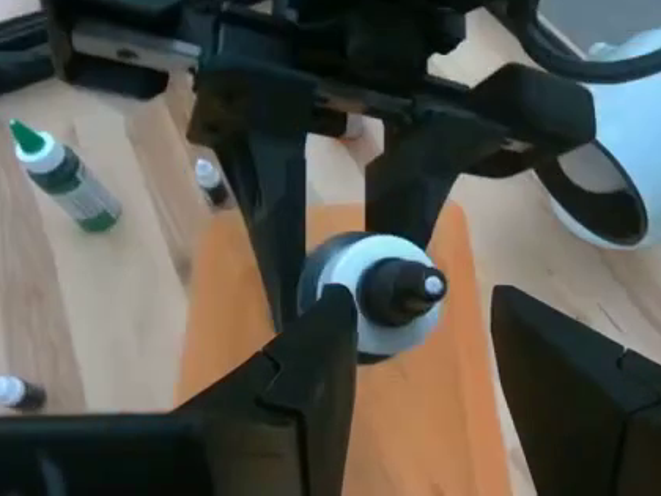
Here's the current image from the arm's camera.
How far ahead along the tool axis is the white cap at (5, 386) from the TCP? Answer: 176 mm
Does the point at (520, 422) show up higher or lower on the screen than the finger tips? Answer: lower
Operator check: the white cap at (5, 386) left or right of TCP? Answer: left
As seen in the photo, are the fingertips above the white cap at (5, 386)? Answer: yes
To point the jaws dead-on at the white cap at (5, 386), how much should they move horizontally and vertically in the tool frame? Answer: left: 256 mm / down: 165 mm
